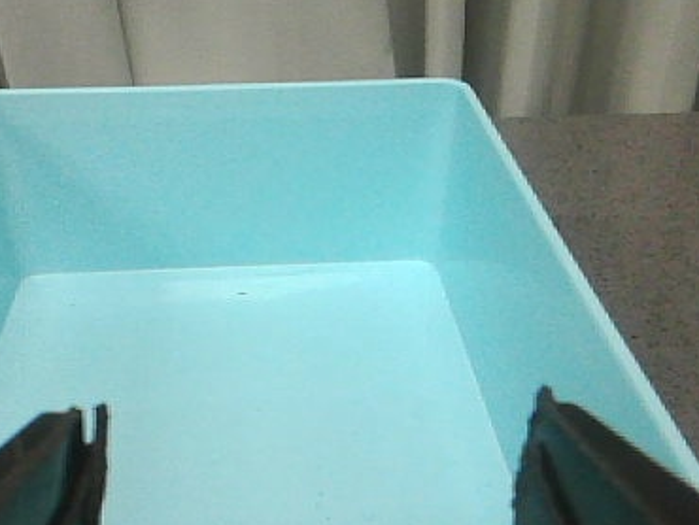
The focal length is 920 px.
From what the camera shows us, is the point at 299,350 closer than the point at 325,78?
Yes

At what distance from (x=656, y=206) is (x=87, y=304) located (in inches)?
13.24

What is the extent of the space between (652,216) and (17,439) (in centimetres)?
50.6

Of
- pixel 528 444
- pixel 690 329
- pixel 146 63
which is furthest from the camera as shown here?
pixel 146 63

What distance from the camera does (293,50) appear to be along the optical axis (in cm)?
63.5

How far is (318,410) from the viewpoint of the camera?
0.393 m

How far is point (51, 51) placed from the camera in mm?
613

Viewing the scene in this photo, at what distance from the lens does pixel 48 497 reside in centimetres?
9.8

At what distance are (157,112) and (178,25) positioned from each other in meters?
0.212

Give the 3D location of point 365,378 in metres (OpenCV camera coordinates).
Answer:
(0.007, 0.051, 0.412)

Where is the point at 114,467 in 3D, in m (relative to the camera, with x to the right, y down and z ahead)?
(-0.093, 0.081, 0.363)

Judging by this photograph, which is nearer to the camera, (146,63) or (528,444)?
(528,444)

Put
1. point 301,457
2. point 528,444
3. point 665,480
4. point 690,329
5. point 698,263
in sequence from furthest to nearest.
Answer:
point 698,263, point 690,329, point 301,457, point 528,444, point 665,480

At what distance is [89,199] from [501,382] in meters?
0.225

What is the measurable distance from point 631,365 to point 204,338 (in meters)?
0.229

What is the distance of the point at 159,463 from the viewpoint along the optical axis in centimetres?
36.5

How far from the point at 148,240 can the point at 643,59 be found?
40.1 centimetres

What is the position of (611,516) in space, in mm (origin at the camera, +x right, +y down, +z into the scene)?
(25, 25, 93)

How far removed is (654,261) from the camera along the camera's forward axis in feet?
1.680

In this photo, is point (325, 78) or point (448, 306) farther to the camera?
point (325, 78)

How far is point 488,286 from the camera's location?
1.270 feet

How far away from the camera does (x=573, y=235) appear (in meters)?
0.535

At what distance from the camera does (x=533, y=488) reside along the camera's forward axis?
11.2cm
